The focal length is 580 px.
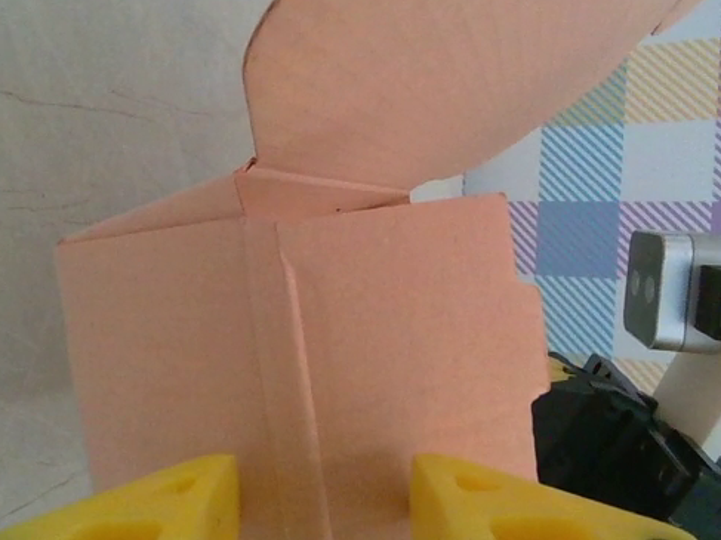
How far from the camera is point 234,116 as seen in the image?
25.5cm

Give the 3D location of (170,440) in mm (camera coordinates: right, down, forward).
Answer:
(-32, 29, 96)

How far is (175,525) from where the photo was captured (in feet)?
0.22

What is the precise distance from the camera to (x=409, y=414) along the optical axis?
0.10 m

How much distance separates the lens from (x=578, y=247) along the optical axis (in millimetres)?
684

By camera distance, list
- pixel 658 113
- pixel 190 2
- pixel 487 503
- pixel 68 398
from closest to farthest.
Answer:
pixel 487 503
pixel 68 398
pixel 190 2
pixel 658 113

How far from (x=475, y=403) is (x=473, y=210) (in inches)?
1.38

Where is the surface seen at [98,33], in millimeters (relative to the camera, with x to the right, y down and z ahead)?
(-86, -77, 182)

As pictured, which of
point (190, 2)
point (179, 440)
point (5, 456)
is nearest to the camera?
point (179, 440)

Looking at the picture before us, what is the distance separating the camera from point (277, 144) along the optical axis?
90 millimetres

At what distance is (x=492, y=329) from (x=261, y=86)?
0.06 metres

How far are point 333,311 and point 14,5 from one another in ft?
0.45

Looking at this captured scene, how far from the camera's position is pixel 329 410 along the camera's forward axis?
9.2cm

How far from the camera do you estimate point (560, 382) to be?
8.31 inches

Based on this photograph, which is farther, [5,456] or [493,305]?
[5,456]

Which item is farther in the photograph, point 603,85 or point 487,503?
point 603,85

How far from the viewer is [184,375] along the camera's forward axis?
0.09 metres

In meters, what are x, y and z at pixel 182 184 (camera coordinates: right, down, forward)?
(-0.070, -0.034, 0.225)

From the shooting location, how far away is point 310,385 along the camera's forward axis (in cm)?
9.1

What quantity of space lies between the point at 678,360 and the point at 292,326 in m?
0.18

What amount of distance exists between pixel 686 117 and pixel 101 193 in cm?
64.9

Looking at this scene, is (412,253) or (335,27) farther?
(412,253)

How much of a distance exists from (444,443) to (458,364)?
14mm
